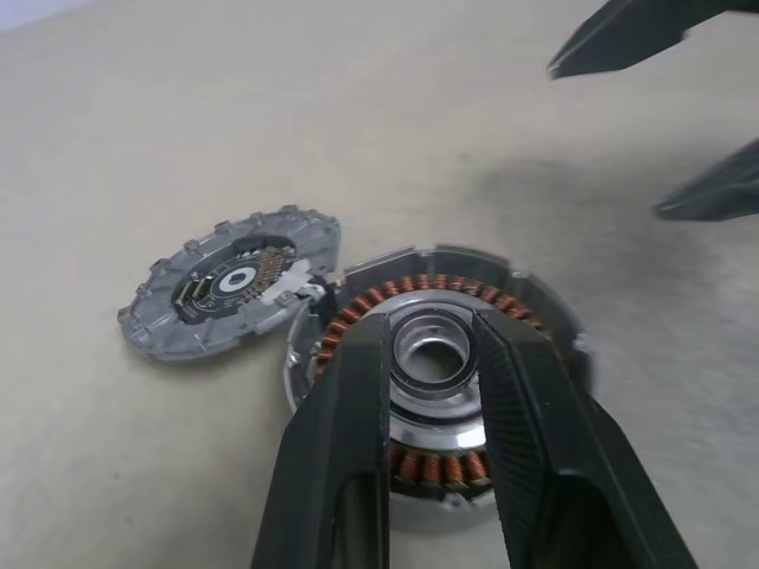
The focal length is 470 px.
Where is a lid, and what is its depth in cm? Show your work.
Position in the image: (235, 281)
Edge pixels: (125, 336), (339, 229)
Span in the image = √((339 - 125)² + (336 - 229)²) = 239 px
Actual span ≈ 8.9 cm
Distance = focal length · actual span / span in the image = 470 · 8.9 / 239 = 17.5 cm
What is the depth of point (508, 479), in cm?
7.2
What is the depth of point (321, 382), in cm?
7.3
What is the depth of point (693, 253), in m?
0.194
